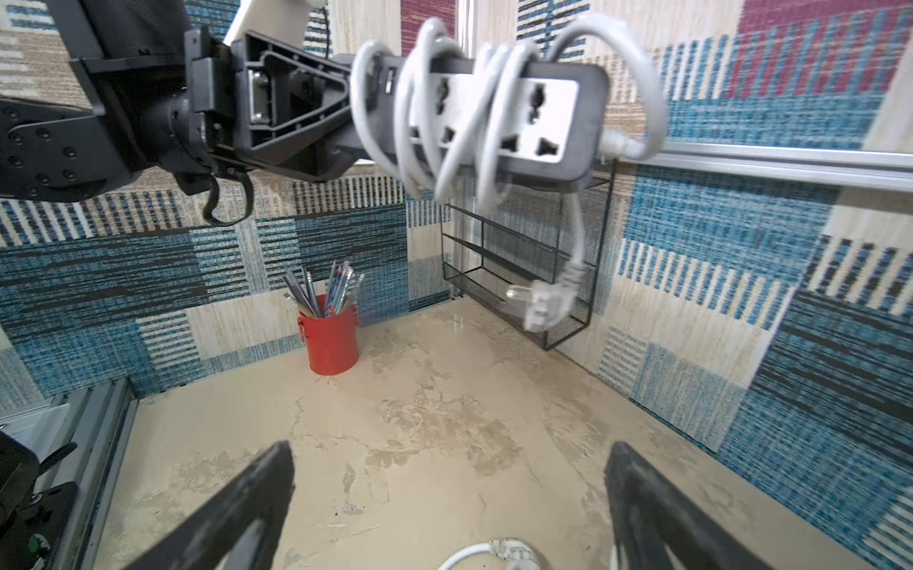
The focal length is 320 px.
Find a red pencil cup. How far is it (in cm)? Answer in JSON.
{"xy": [328, 335], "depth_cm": 57.6}
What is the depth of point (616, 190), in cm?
53.0
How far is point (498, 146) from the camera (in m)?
0.156
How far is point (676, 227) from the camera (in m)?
0.471
